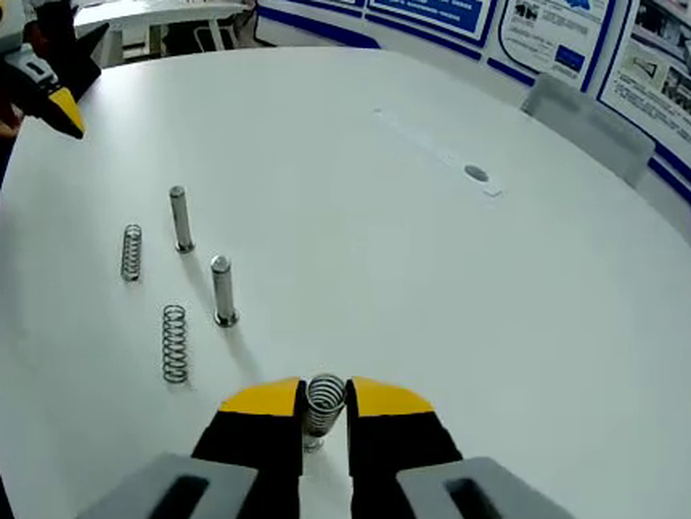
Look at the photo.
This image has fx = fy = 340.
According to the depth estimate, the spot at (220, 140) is 38.3 cm from the camera.
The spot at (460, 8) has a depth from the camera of 174.5 cm.
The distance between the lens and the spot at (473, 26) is 175.2 cm.
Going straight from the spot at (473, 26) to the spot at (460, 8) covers 16.7 cm.
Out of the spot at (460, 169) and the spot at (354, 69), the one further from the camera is the spot at (354, 69).
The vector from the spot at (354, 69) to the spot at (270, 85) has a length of 27.9 cm.
